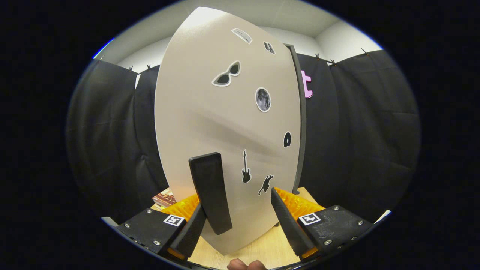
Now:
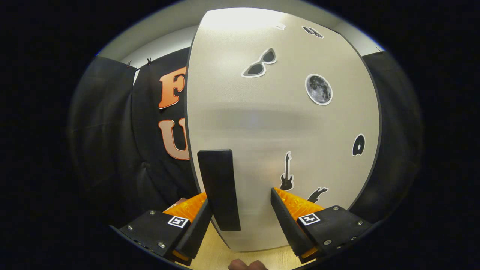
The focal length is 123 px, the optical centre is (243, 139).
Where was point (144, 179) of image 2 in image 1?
[142, 170]
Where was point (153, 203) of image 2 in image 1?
[149, 191]
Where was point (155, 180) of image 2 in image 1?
[152, 171]
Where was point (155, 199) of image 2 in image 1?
[151, 187]
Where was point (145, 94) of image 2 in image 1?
[145, 96]
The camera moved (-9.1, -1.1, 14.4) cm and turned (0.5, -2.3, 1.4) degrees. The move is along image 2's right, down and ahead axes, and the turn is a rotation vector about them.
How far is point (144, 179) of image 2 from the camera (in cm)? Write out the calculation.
Match in image 1: (142, 170)
Lens distortion: too large to triangulate
Depth by eye ≈ 66.1 cm
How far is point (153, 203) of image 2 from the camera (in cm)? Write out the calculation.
Match in image 1: (149, 191)
Lens distortion: too large to triangulate
Depth by eye ≈ 65.9 cm
